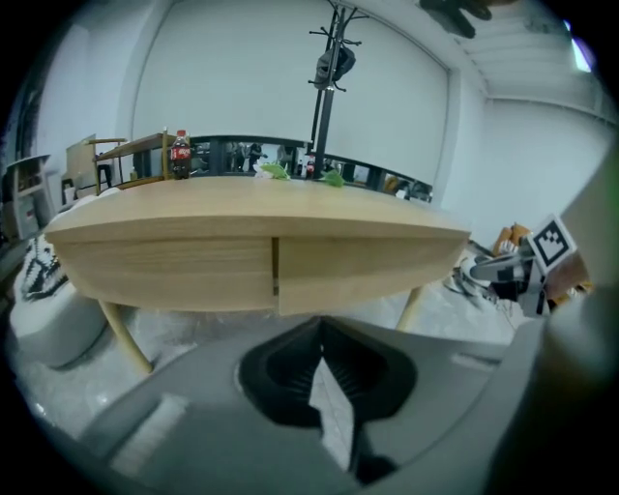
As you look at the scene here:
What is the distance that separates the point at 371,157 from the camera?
4.097 feet

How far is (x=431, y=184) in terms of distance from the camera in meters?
1.553

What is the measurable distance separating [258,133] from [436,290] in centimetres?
166.0

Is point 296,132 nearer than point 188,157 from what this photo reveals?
No

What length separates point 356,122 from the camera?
3.466 feet

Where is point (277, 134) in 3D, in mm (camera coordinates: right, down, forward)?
(-291, -865, 993)

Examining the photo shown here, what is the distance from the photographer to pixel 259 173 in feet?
1.354

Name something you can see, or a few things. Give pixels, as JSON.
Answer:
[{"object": "bottle", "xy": [180, 155]}, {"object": "coat stand", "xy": [329, 89]}, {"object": "drawer", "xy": [368, 272]}, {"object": "tabletop", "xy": [250, 207]}]

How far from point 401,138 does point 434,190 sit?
875 mm

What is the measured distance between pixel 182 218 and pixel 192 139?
1439 mm

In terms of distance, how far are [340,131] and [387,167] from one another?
0.620 meters

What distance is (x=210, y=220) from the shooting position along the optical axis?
0.265 ft

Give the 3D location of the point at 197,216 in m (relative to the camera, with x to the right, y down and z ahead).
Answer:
(-0.074, -0.017, 0.078)

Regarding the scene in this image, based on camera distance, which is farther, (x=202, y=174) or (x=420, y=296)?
(x=202, y=174)

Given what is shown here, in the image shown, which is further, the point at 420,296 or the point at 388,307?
the point at 388,307

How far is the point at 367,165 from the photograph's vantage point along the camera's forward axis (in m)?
1.334

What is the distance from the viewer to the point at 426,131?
1.191m

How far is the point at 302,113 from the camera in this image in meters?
0.944
